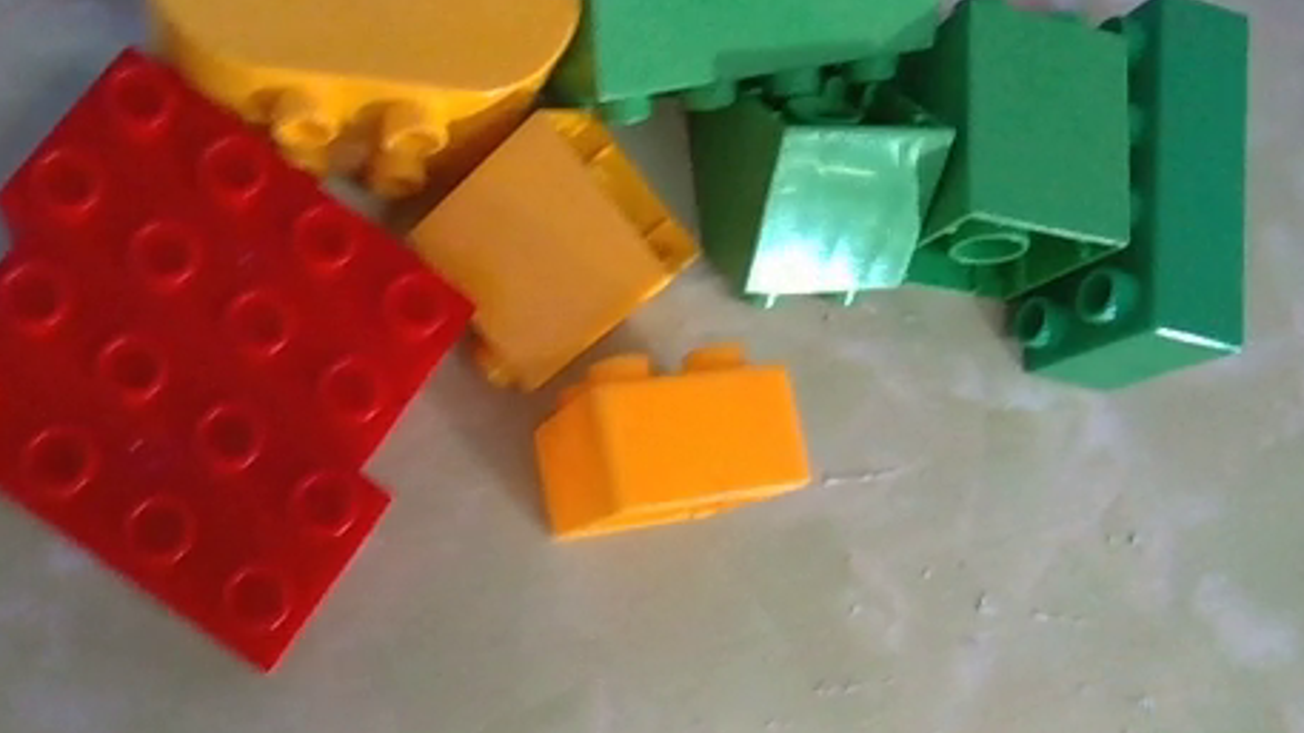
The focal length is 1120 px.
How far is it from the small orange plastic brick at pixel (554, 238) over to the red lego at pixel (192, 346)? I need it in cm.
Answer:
around 5.6 centimetres
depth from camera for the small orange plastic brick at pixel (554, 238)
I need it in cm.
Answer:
around 16.8 centimetres
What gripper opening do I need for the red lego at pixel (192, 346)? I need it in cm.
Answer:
around 5.8 centimetres
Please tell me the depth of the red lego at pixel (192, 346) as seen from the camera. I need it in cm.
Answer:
around 15.6 centimetres
